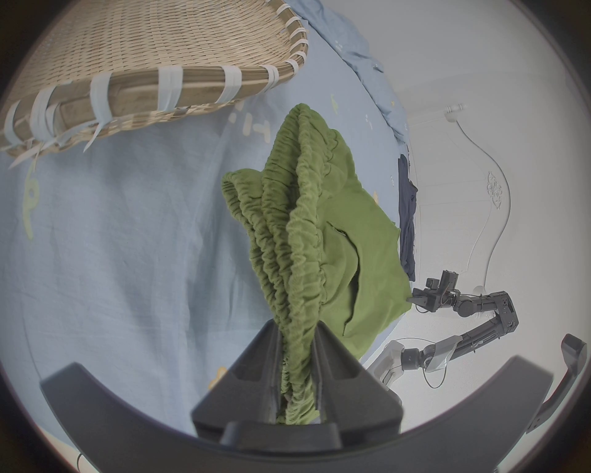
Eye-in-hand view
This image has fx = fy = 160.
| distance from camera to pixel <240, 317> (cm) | 12.4 |
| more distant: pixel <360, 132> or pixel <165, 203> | pixel <360, 132> |
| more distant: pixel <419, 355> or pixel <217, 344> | pixel <419, 355> |
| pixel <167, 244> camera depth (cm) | 8.9 |
